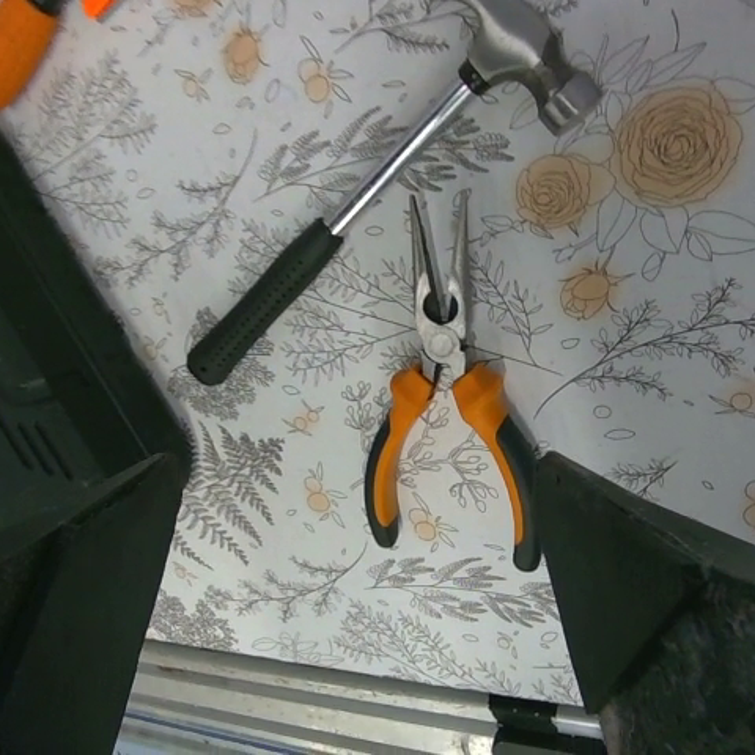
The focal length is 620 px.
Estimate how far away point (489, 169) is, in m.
0.232
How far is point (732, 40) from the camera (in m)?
0.190
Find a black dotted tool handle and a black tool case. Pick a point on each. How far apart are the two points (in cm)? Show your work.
Black dotted tool handle: pixel (214, 357), depth ≈ 29.6 cm
Black tool case: pixel (14, 392), depth ≈ 28.6 cm
Difference across the image ≈ 9.3 cm
Depth difference = 29.6 - 28.6 = 1.0 cm
Total distance = √(difference across the image² + depth difference²) = √(9.3² + 1.0²) = 9.4 cm
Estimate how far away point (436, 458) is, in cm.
28.1
